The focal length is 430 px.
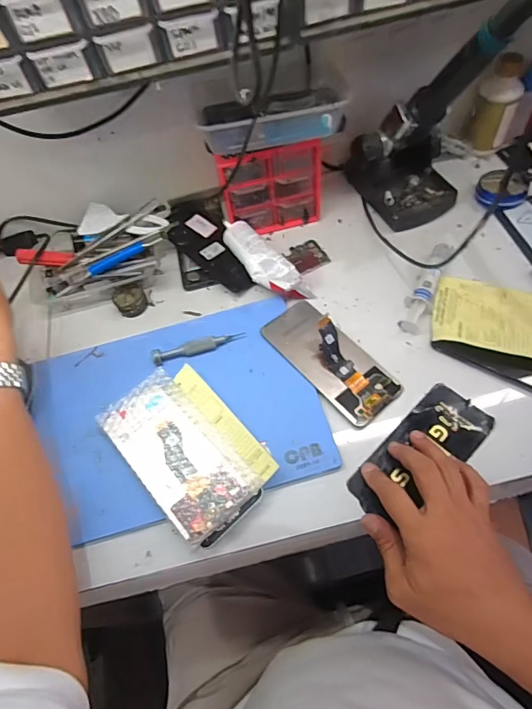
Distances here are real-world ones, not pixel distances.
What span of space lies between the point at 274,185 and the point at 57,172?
31.8 centimetres

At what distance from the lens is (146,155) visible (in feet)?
2.051

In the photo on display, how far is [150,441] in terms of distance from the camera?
43.0cm

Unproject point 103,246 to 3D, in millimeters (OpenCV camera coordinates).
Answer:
(-217, -143, 572)

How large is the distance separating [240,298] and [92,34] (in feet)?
0.957

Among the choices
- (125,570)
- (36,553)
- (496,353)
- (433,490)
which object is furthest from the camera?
(496,353)

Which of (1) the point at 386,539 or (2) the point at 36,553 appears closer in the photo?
(2) the point at 36,553

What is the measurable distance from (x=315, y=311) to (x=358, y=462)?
0.608 ft

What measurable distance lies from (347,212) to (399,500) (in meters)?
0.400

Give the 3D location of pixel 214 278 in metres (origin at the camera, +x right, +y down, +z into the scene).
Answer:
(-0.065, -0.097, 0.547)

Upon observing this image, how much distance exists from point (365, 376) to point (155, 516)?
0.254 metres

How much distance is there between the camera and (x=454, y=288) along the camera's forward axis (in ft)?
1.677

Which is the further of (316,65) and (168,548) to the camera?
(316,65)

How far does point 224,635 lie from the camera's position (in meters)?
0.510

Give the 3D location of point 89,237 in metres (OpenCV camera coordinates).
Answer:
(-0.233, -0.155, 0.567)

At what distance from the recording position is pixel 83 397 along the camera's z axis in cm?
47.9

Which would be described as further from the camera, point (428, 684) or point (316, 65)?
point (316, 65)

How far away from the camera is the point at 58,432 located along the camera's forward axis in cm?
46.0

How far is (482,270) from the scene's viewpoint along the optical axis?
21.16 inches

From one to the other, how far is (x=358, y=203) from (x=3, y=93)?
0.428 m

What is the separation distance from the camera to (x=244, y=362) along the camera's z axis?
486mm

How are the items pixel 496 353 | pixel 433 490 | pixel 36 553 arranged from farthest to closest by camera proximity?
pixel 496 353 > pixel 433 490 > pixel 36 553

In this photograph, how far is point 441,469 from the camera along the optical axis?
374mm
